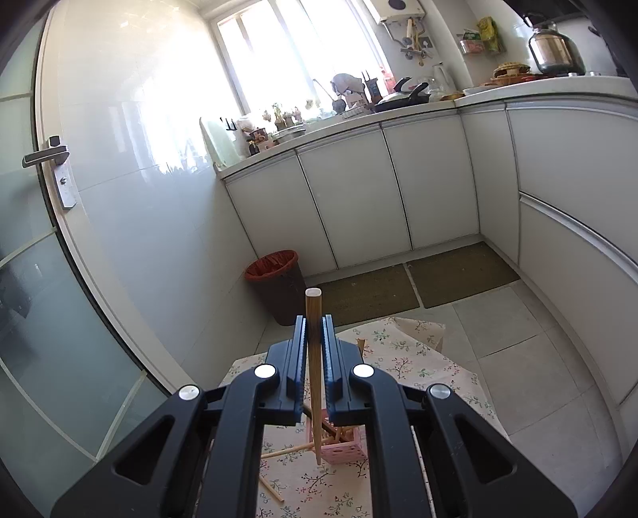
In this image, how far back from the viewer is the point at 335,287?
1.302 metres

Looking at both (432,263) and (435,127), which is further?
(432,263)

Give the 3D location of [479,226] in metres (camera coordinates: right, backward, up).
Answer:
(0.867, -1.079, 0.194)

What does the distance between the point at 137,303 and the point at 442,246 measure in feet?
4.425

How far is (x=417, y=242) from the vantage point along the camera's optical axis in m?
1.180

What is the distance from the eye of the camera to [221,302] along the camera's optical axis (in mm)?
937

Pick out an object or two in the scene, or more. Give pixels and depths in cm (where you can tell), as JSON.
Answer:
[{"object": "darker wooden chopstick", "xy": [314, 351], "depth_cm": 11.7}, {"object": "pink perforated utensil holder", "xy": [347, 448], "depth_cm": 27.8}, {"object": "red liner", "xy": [271, 267]}, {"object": "glass door", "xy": [36, 279]}]

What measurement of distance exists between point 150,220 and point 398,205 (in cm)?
103.1

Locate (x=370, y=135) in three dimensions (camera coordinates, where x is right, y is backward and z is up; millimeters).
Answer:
(243, -955, 561)

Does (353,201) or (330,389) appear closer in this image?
(330,389)

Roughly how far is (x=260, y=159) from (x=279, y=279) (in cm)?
56.0

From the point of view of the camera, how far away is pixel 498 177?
0.737 metres

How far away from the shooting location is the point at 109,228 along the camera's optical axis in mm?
491

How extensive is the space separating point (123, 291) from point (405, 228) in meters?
1.156

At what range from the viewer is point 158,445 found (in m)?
0.046

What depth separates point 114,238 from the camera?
1.662ft

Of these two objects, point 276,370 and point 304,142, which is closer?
point 276,370

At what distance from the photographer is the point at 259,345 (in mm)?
1103
